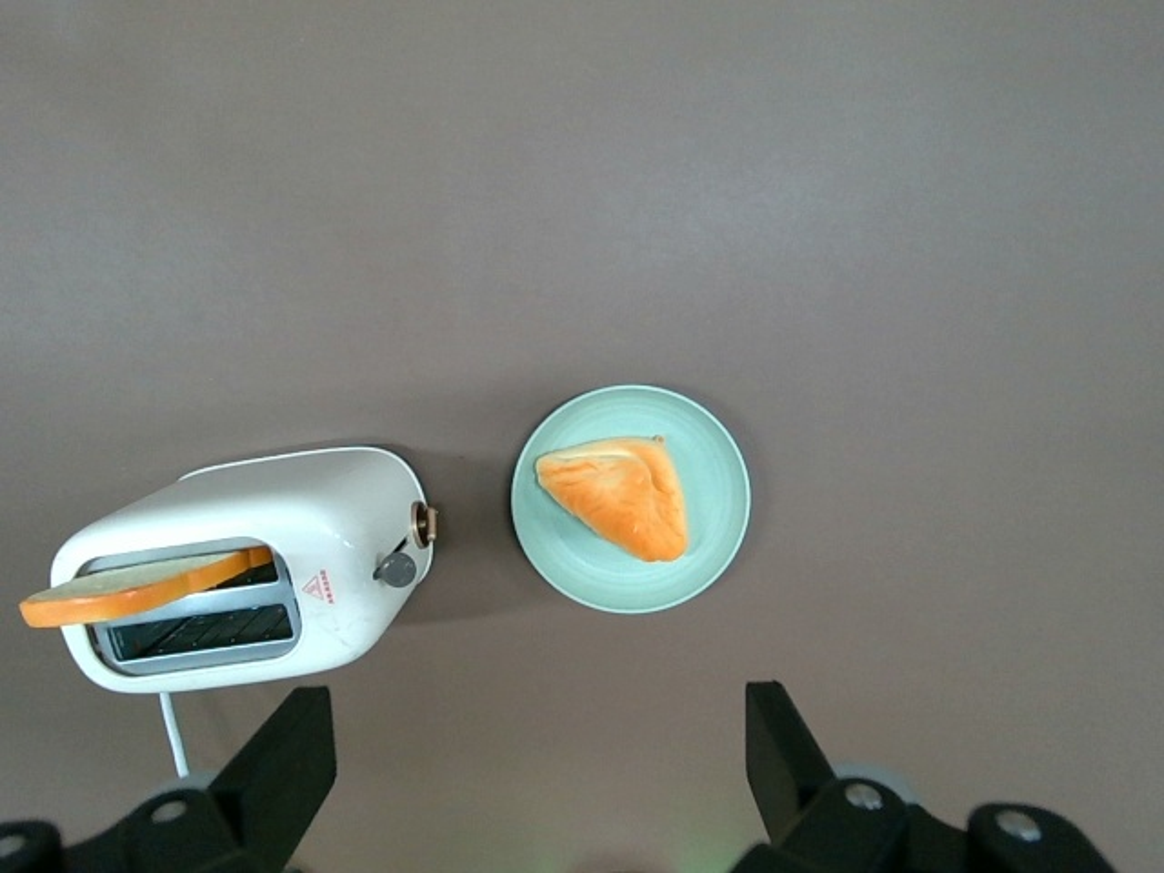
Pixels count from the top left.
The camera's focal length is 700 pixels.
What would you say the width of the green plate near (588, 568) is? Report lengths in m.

about 0.202 metres

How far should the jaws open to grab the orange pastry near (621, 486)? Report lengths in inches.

about 3.7 inches

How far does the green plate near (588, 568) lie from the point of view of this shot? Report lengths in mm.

about 615 millimetres

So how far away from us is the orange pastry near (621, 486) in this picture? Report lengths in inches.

about 22.1 inches

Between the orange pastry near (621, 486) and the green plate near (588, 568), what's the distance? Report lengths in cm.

about 9.6 centimetres

